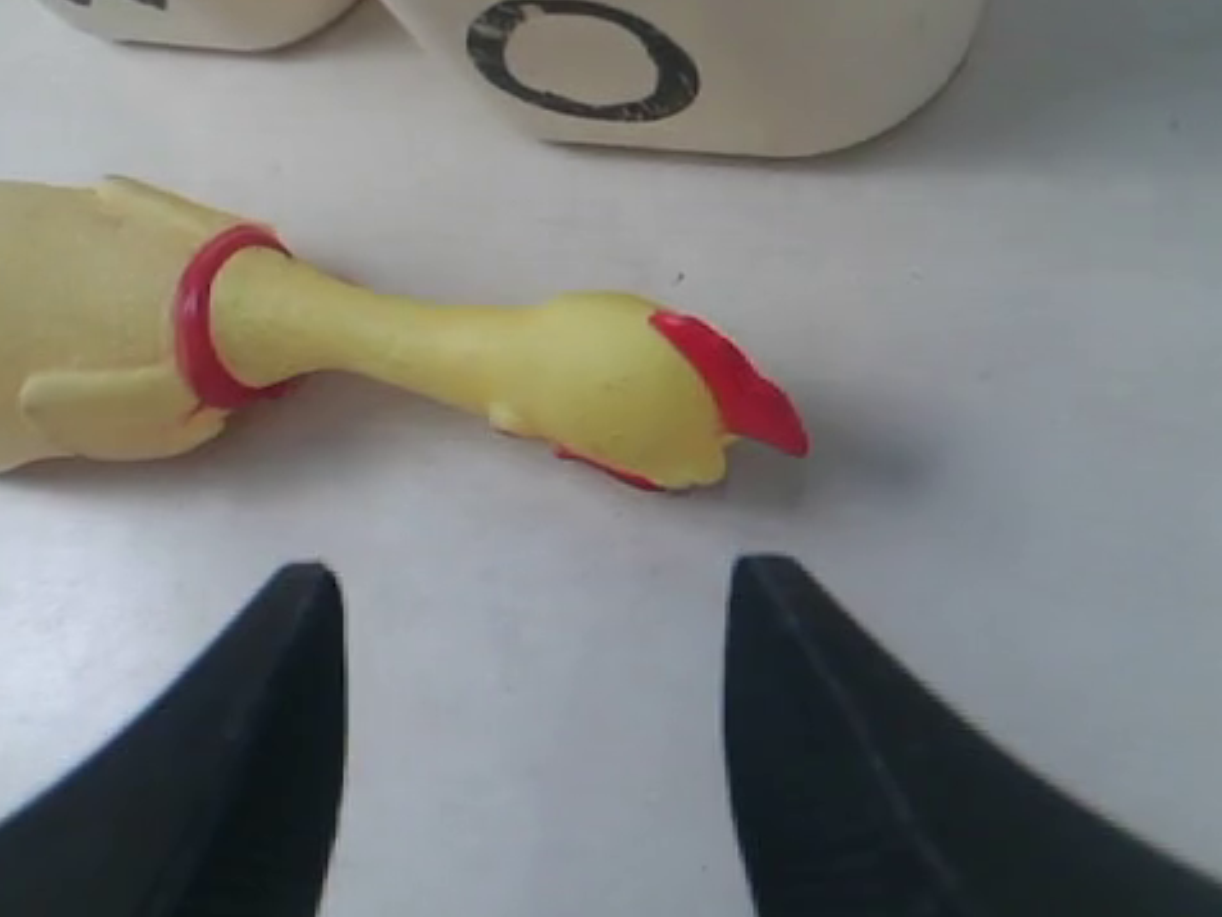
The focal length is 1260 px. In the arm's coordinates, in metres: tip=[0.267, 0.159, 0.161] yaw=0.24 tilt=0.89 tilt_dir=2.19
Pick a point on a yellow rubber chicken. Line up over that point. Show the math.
Yellow rubber chicken: pixel (103, 321)
Spot straight below the gripper: (865, 811)
Gap right in the image ≈ -0.180 m
Gap up in the image ≈ 0.123 m
Image right, in the arm's axes = (cos(yaw), sin(yaw)) = (cos(0.24), sin(0.24)) = (0.971, 0.238)
Image up, in the arm's axes = (-sin(yaw), cos(yaw)) = (-0.238, 0.971)
Move = gap right × image right + gap up × image up = -0.180 × (0.971, 0.238) + 0.123 × (-0.238, 0.971) = (-0.204, 0.077) m
Target = tip + move = (0.267, 0.159) + (-0.204, 0.077) = (0.063, 0.236) m
Distance to move = √((-0.204)² + 0.077²) = 0.218 m
Lined up to begin with (within 0.02 m)? 0.218 ≥ 0.02, so no
